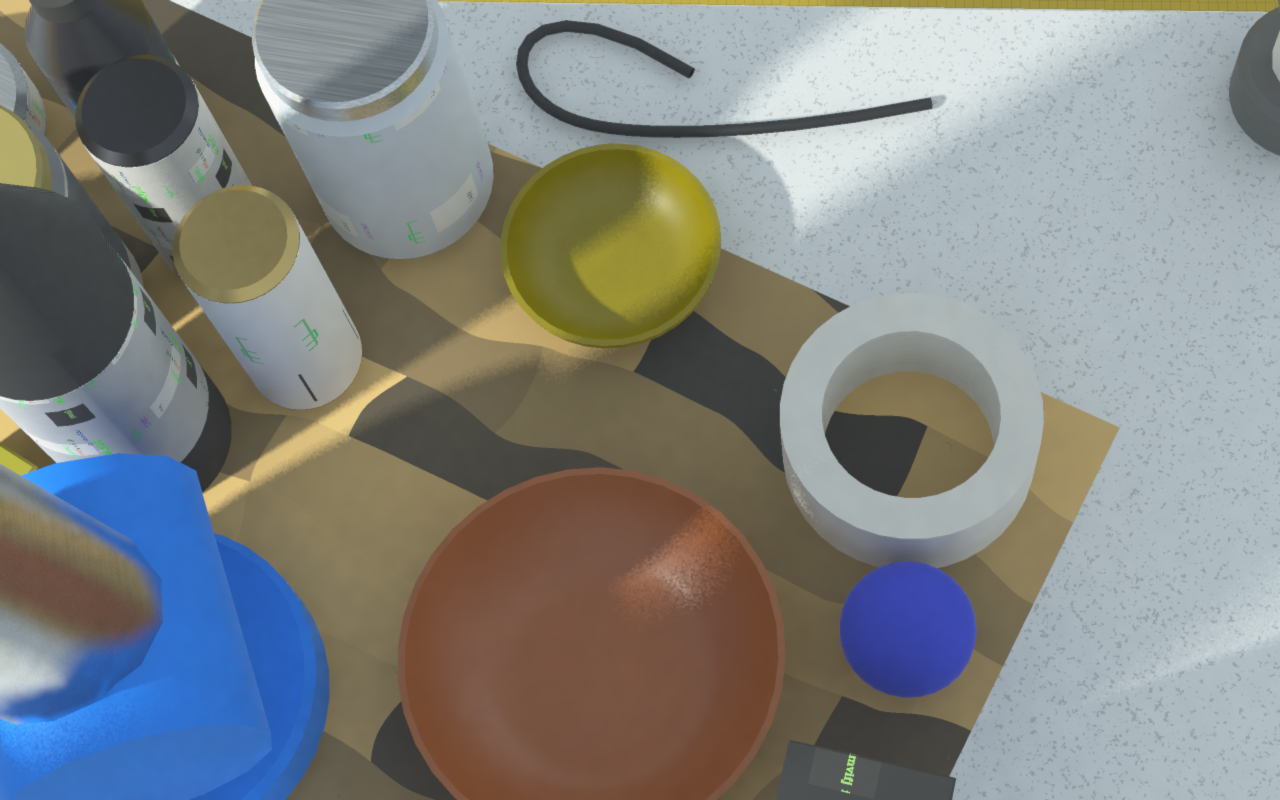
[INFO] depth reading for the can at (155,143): 36.6 in
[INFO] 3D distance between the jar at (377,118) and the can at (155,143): 3.7 in
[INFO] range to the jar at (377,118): 36.4 in
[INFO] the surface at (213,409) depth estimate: 39.2 in
